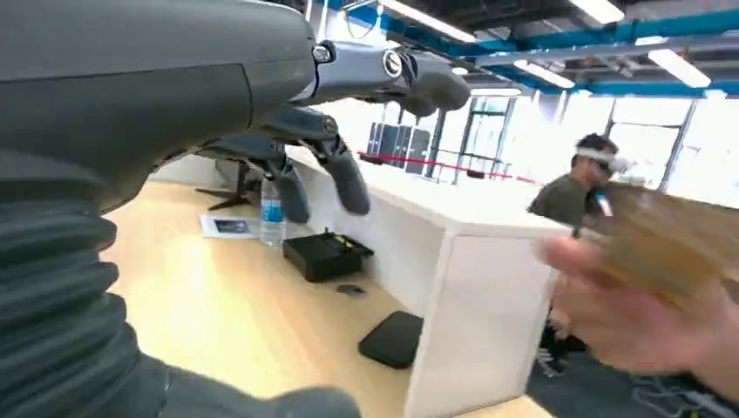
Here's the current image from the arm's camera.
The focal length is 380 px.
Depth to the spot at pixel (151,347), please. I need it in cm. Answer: 50.3
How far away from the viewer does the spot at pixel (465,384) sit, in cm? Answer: 45.1
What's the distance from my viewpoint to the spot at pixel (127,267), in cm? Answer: 75.0
